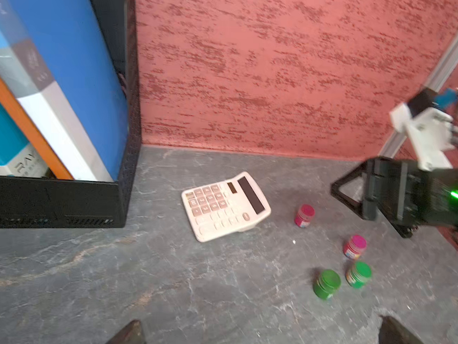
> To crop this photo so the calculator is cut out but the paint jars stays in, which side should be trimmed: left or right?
Left
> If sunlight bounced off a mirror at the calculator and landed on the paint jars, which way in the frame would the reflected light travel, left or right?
Right
